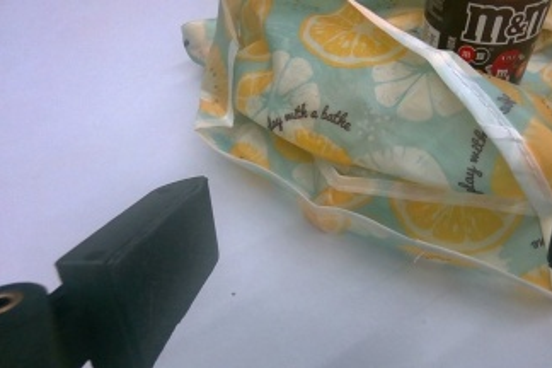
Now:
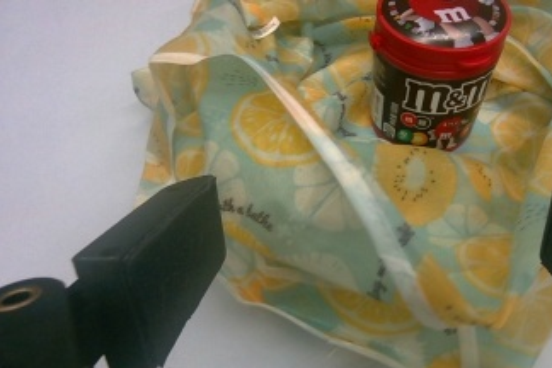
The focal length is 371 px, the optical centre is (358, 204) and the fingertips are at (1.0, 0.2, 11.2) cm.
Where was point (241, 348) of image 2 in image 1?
[309, 271]
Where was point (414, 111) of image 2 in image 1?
[474, 43]
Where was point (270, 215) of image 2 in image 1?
[347, 113]
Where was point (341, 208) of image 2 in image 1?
[428, 94]
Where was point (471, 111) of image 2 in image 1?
[529, 44]
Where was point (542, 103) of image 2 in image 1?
out of view
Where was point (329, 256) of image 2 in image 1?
[414, 150]
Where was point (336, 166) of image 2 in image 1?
[423, 51]
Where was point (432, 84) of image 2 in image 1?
[495, 7]
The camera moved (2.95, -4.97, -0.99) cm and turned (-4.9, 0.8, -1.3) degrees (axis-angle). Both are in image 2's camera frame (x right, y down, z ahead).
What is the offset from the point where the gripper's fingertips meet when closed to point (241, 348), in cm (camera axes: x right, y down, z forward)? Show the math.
In image 1: (309, 271)
Lens distortion: small
Corrected for the turn = (309, 271) rotated by (4.9, -0.8, 1.3) degrees = (303, 238)
Shift in y = 238 - 348 = -110 px
Pixels from centre = 238 - 204 = 34 px
Depth = (focal length * move down - pixels from centre * move ahead) / shift = (371 * (-4.97) - 34 * (-0.99)) / (-110) = (-1843.87 - (-33.66)) / (-110) = -1810.21 / (-110) = 16.5 cm
Right of the camera = (x - centre x) * depth / focal length = (241 - 358) * 16.5 / 371 = -5.2 cm
Down from the camera = (y - centre y) * depth / focal length = (348 - 204) * 16.5 / 371 = 6.4 cm
Offset = (right, down, depth) - fingertips = (-5.2, 6.4, 16.5) - (1.0, 0.2, 11.2) = (-6.2, 6.2, 5.3) cm
Between the fingers? no
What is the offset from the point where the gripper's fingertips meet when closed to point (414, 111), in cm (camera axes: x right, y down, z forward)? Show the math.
In image 1: (474, 43)
Lens distortion: small
Corrected for the turn = (474, 43) rotated by (4.9, -0.8, 1.3) degrees = (477, 7)
Shift in y = 7 - 111 = -104 px
Pixels from centre = 7 - 204 = -197 px
Depth = (focal length * move down - pixels from centre * move ahead) / shift = (371 * (-4.97) - (-197) * (-0.99)) / (-104) = (-1843.87 - 195.03) / (-104) = -2038.9 / (-104) = 19.6 cm
Right of the camera = (x - centre x) * depth / focal length = (414 - 358) * 19.6 / 371 = 3.0 cm
Down from the camera = (y - centre y) * depth / focal length = (111 - 204) * 19.6 / 371 = -4.9 cm
Offset = (right, down, depth) - fingertips = (3.0, -4.9, 19.6) - (1.0, 0.2, 11.2) = (2.0, -5.1, 8.4) cm
Between the fingers? no
